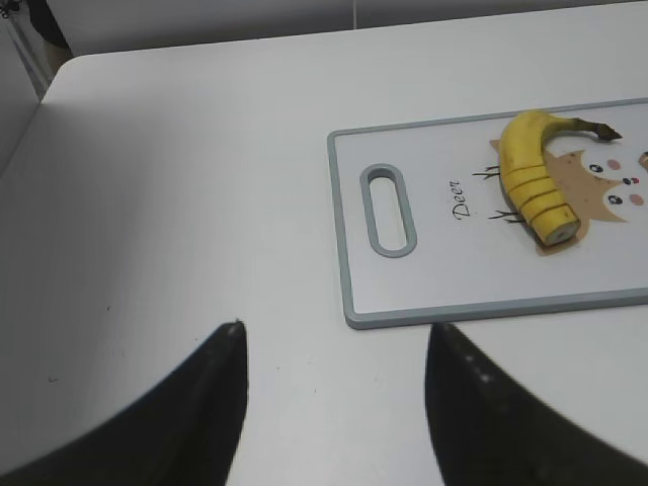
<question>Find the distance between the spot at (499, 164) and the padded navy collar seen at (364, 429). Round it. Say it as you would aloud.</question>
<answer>not in view</answer>
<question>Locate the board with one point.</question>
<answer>(344, 233)</answer>
